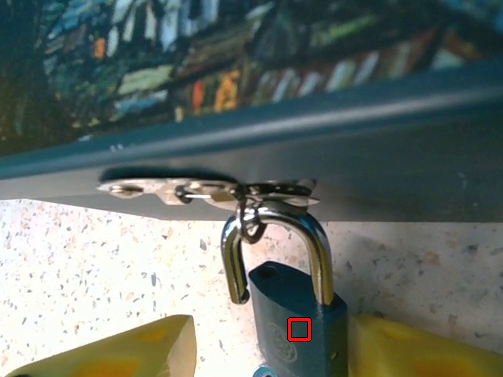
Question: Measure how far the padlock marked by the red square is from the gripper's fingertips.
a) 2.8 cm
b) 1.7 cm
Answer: b

